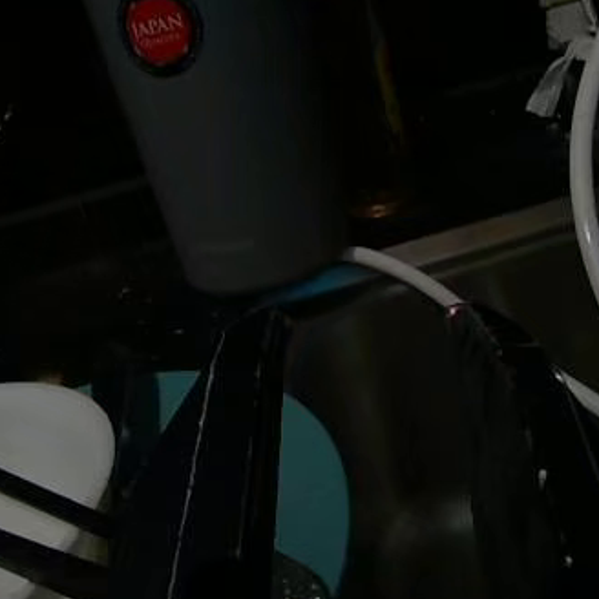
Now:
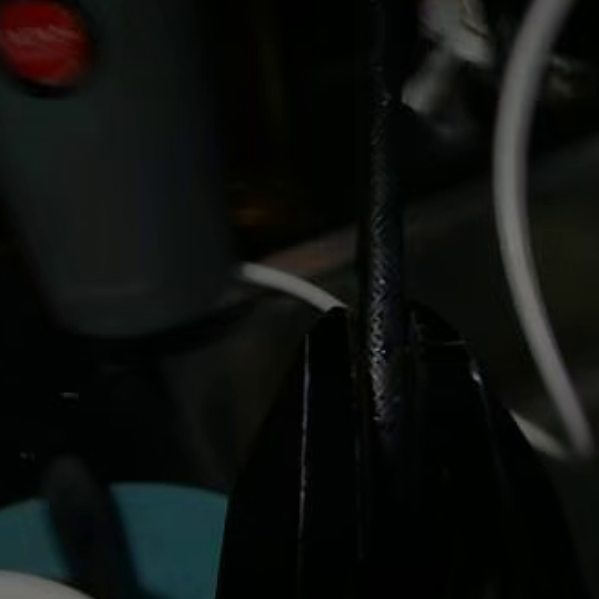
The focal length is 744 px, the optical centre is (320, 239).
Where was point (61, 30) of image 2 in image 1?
[175, 21]
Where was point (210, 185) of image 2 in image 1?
[313, 164]
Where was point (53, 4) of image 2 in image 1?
[169, 1]
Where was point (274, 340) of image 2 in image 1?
[376, 316]
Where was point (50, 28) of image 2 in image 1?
[167, 20]
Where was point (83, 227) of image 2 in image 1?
[199, 191]
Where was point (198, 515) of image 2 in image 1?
hidden
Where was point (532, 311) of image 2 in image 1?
out of view
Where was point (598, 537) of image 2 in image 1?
out of view
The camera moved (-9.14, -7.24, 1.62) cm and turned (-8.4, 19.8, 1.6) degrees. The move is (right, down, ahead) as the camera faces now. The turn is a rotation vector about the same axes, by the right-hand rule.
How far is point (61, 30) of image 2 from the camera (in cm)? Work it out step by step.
Same point in image 1: (175, 21)
Lens distortion: small
With the camera's turn undone = (175, 21) rotated by (8.4, -19.8, -1.6) degrees = (-154, -139)
Disparity in x = -154 - 61 = -215 px
Pixels from centre = -154 - 320 = -474 px
Depth = (focal length · move right - pixels from centre · move ahead) / disparity = (744 · (-9.14) - (-474) · 1.62) / (-215) = (-6800.16 - (-767.88)) / (-215) = -6032.28 / (-215) = 28.1 cm
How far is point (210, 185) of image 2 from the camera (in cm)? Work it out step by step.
Same point in image 1: (313, 164)
Lens distortion: small
With the camera's turn undone = (313, 164) rotated by (8.4, -19.8, -1.6) degrees = (36, 45)
Disparity in x = 36 - 210 = -174 px
Pixels from centre = 36 - 320 = -284 px
Depth = (focal length · move right - pixels from centre · move ahead) / disparity = (744 · (-9.14) - (-284) · 1.62) / (-174) = (-6800.16 - (-460.08)) / (-174) = -6340.08 / (-174) = 36.4 cm
